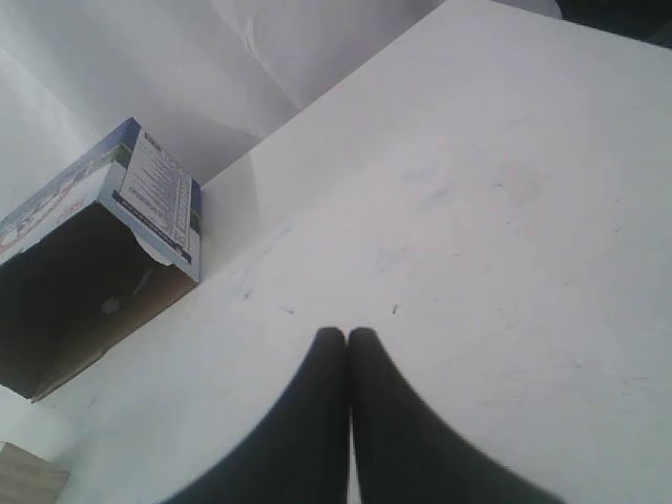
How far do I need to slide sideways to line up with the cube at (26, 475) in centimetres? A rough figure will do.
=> left: 24 cm
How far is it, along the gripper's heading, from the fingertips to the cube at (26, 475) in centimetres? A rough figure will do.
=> about 21 cm
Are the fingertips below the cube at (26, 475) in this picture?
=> no
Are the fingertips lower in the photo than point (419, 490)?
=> no
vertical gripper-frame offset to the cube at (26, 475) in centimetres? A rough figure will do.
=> down: 25 cm
